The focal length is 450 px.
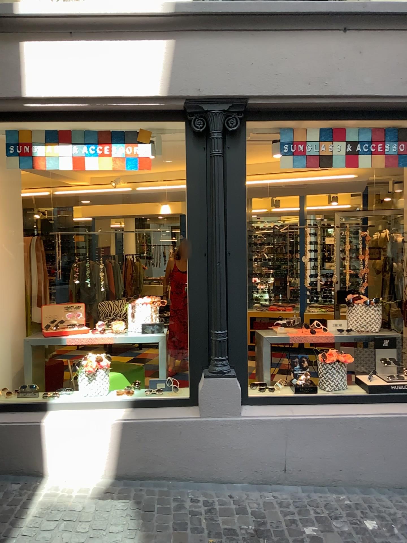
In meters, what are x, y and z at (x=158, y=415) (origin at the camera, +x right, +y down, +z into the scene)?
(-0.33, 1.07, 3.31)

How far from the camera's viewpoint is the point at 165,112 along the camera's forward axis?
3.27m

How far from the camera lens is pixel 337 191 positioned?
4949 millimetres

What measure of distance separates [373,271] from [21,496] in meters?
3.28

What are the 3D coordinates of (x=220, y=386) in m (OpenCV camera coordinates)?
(0.12, 0.86, 3.33)

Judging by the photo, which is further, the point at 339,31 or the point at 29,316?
the point at 29,316

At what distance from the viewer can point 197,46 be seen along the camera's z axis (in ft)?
10.3

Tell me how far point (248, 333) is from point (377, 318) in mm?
1198

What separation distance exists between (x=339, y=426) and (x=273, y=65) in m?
2.65

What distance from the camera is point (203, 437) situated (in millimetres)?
3328

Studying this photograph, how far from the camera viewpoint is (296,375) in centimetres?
371

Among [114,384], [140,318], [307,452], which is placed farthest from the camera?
[140,318]

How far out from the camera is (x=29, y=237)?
13.8 feet

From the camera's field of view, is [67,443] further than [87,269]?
No

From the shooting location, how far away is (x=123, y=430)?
10.8 ft

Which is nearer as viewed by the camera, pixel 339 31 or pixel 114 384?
pixel 339 31

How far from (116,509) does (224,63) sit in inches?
122

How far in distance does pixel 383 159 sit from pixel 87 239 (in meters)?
2.53

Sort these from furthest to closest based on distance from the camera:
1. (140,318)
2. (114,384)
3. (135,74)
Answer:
(140,318) → (114,384) → (135,74)

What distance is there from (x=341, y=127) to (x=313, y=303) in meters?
1.58

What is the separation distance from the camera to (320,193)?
16.4 feet

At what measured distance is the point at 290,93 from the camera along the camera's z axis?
3.20 m

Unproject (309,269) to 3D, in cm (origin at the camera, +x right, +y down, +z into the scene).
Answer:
(94, 0, 404)
